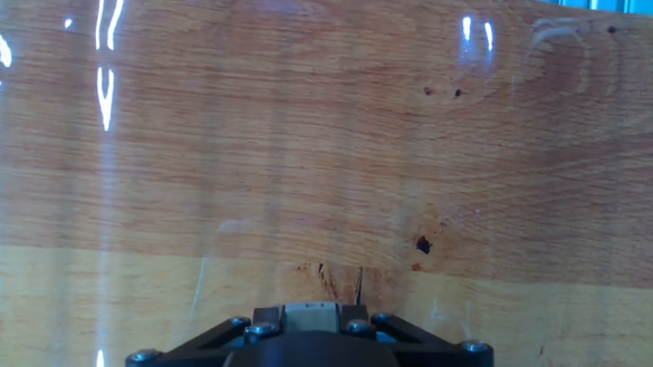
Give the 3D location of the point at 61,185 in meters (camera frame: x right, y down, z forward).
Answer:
(-0.153, 0.001, 0.290)

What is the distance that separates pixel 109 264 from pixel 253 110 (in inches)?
4.82

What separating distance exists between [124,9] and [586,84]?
272 millimetres

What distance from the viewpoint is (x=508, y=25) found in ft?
0.97

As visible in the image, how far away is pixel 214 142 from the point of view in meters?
0.29

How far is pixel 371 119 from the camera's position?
29.5cm

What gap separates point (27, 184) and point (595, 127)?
0.33 metres

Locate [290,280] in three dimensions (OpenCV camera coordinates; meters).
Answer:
(-0.021, 0.057, 0.297)

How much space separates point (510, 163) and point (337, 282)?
0.12 m

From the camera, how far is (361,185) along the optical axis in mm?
296

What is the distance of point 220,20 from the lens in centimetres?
29.0

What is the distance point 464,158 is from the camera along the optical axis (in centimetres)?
29.6

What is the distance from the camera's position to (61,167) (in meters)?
0.29

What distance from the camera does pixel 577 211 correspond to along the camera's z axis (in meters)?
0.30

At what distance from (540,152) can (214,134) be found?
191 millimetres

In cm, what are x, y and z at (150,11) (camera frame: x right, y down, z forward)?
(-10.2, -9.9, 28.9)

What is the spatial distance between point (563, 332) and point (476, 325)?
0.05 metres

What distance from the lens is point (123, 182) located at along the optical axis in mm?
291
